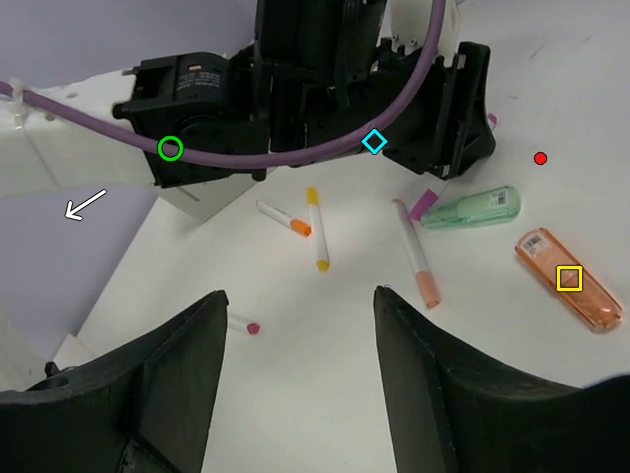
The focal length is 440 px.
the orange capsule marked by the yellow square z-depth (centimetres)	29.1
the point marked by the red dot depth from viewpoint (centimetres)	36.1
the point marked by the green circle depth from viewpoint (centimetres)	23.9
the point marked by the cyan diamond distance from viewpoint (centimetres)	29.9
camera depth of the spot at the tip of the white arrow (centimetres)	76.6
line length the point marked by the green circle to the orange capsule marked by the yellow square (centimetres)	26.5
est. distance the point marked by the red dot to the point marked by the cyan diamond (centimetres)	15.8
